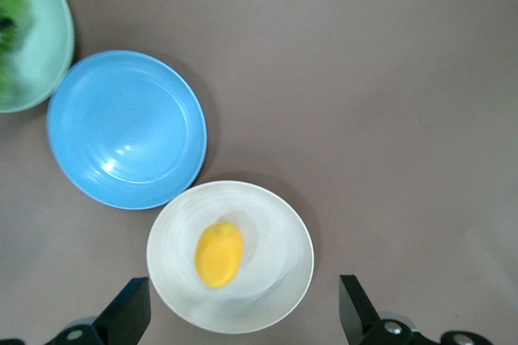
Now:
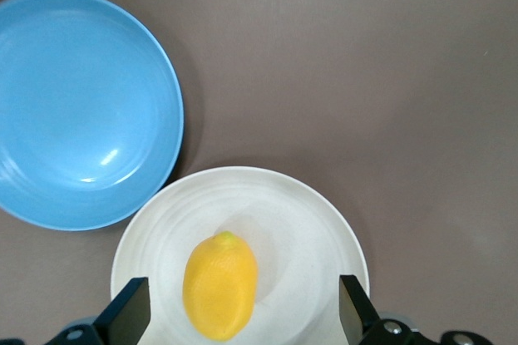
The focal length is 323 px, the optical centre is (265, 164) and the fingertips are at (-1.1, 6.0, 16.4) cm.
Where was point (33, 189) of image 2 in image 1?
[99, 178]
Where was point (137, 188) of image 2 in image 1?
[169, 185]
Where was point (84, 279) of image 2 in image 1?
[128, 240]
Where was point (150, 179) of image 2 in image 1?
[178, 180]
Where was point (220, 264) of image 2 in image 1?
[221, 242]
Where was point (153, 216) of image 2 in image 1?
[178, 205]
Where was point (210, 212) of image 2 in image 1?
[216, 205]
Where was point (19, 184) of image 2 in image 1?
[90, 174]
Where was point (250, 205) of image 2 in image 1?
[244, 204]
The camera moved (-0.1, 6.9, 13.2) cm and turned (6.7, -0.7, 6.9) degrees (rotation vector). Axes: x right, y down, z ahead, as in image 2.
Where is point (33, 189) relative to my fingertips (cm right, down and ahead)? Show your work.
In image 1: (99, 178)
Lens distortion: small
Without the rotation = (99, 178) rotated by (-6.7, 0.7, -6.9) degrees = (107, 236)
Parallax in x = 107 - 33 = 74 px
Pixels from centre = 107 - 265 = -158 px
Depth = (focal length · move right - pixels from centre · move ahead) / parallax = (323 · (-0.1) - (-158) · 13.2) / 74 = (-32.3 - (-2085.6)) / 74 = 2053.3 / 74 = 27.7 cm
Right of the camera ≈ -20.1 cm
Down from the camera ≈ 2.2 cm
Offset = (right, down, depth) - fingertips = (-20.1, 2.2, 27.7) - (-1.1, 6.0, 16.4) = (-19.0, -3.8, 11.3) cm
Is that point where the fingertips would close? no
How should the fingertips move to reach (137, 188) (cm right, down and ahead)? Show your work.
In image 1: (169, 185)
Lens distortion: small
Without the rotation = (169, 185) rotated by (-6.7, 0.7, -6.9) degrees = (177, 235)
Parallax in y = 235 - 188 = 47 px
Pixels from centre = 235 - 164 = 71 px
Depth = (focal length · move down - pixels from centre · move ahead) / parallax = (323 · 6.9 - 71 · 13.2) / 47 = (2228.7 - 937.2) / 47 = 1291.5 / 47 = 27.5 cm
Right of the camera = (x - centre x) · depth / focal length = (137 - 265) · 27.5 / 323 = -10.9 cm
Down from the camera = (y - centre y) · depth / focal length = (188 - 164) · 27.5 / 323 = 2.0 cm
Offset = (right, down, depth) - fingertips = (-10.9, 2.0, 27.5) - (-1.1, 6.0, 16.4) = (-9.8, -4.0, 11.1) cm
Is that point where the fingertips would close? no
